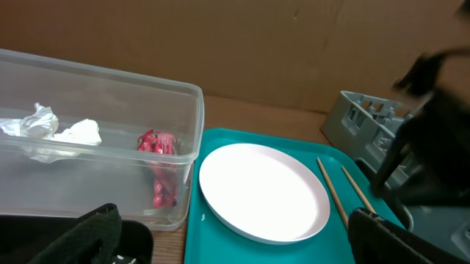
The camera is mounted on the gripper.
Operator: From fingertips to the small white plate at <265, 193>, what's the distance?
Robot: 0.257 m.
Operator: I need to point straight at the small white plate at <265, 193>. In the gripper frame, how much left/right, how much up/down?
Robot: Right 0.043 m, down 0.157 m.
